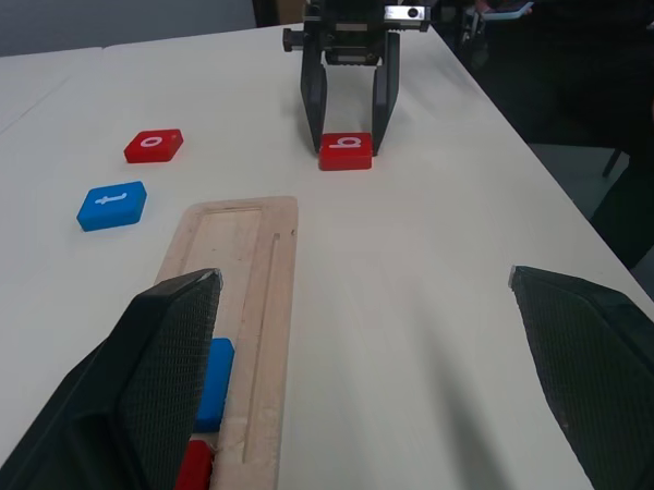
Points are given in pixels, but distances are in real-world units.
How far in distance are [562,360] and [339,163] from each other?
0.186 metres

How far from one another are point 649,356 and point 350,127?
9.94 inches

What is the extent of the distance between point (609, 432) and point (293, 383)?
3.86 inches

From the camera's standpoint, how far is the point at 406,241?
20.0 cm

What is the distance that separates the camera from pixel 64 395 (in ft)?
0.197

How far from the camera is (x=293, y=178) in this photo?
0.248 m

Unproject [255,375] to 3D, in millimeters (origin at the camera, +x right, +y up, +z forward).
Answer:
(-24, -43, 142)

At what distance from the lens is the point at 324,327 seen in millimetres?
164

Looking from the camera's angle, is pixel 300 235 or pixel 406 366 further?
pixel 300 235

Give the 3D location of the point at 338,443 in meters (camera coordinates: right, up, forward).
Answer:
(0.003, -0.061, 0.130)

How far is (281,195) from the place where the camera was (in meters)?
0.235

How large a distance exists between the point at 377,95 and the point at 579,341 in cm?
21.2

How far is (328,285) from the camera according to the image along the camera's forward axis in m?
0.180

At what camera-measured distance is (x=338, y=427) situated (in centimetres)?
13.4

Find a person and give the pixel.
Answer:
[638, 100]

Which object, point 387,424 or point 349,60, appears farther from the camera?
point 349,60

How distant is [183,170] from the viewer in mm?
265

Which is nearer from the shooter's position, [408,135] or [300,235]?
[300,235]
